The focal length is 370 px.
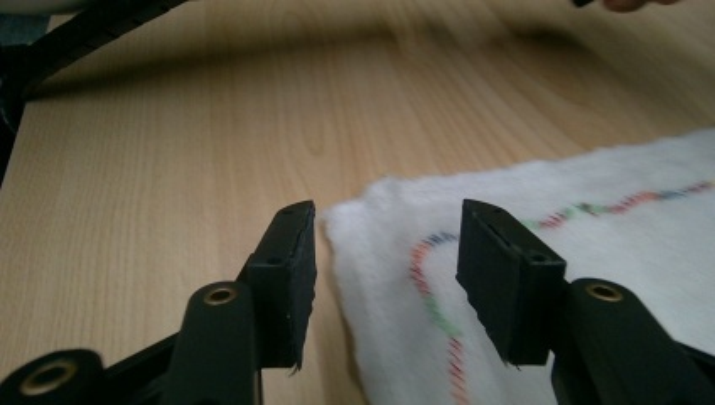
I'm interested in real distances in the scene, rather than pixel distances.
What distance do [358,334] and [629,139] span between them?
14.8 centimetres

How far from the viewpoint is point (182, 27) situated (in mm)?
202

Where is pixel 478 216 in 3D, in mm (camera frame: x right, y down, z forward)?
(29, 4, 87)

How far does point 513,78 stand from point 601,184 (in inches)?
2.65

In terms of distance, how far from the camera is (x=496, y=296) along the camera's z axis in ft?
0.256

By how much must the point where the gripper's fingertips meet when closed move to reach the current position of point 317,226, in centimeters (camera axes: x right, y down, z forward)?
(-2.4, 0.3, 2.7)

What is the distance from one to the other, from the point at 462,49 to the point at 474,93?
0.033 metres

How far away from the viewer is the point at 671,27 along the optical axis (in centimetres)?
20.5

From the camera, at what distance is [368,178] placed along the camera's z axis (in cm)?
15.1

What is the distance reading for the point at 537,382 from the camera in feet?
0.371

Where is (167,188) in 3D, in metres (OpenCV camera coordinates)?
(-0.077, -0.006, 0.148)

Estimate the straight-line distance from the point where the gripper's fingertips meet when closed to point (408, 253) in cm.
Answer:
2.7

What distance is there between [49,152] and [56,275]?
0.061 metres

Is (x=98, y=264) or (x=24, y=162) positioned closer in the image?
(x=98, y=264)

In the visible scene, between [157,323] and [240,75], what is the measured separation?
0.396 feet

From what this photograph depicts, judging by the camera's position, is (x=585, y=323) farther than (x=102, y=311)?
No

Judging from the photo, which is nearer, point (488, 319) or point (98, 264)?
point (488, 319)

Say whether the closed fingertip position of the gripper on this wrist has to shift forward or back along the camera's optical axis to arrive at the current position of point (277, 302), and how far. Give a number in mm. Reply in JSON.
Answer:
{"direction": "back", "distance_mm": 43}

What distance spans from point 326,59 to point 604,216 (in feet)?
0.477

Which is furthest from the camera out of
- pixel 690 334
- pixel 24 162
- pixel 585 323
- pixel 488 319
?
pixel 24 162

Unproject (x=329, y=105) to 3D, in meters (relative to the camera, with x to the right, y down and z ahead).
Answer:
(-0.013, -0.045, 0.172)

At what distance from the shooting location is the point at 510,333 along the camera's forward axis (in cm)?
7.3

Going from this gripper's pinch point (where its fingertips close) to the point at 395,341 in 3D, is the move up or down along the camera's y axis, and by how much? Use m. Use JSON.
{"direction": "down", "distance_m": 0.039}

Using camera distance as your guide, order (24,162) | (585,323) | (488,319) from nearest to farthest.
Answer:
1. (585,323)
2. (488,319)
3. (24,162)

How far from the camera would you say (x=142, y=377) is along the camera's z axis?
61 millimetres

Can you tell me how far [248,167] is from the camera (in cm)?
15.3

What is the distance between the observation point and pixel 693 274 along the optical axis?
13.1 cm
